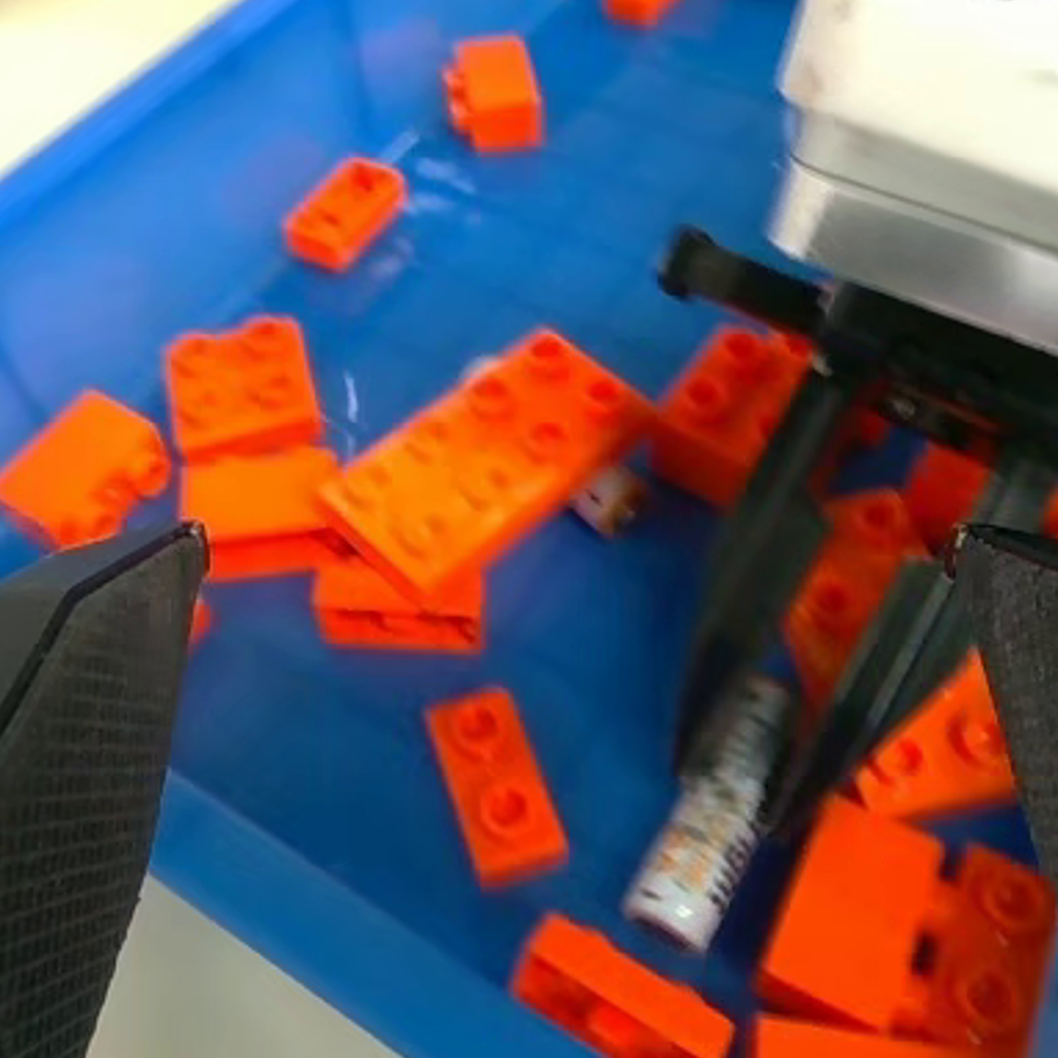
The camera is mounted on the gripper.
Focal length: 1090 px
Find the true width of the small orange brick at [509, 819]. Give it in millimetres.
15 millimeters

will need to grip the silver battery at [697, 860], how wide is it
Give it in millimetres.
13 millimeters

How long is the small orange brick at [509, 819]? Give it in millimetres.
30 millimeters

What is the length of the silver battery at [697, 860] at its widest or tallest, whichever is longer?
[1] 12 millimeters [2] 46 millimeters [3] 23 millimeters [4] 90 millimeters
[2] 46 millimeters

